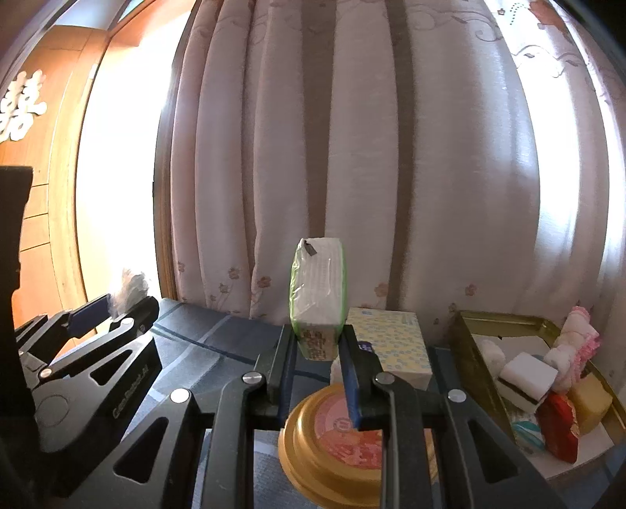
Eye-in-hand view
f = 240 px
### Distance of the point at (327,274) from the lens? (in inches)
4.4in

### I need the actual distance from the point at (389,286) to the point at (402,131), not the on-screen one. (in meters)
0.200m

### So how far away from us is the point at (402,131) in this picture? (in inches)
9.5in

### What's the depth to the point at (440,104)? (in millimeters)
213mm

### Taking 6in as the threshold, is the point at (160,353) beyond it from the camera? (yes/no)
yes

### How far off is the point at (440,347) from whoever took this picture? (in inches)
11.8in

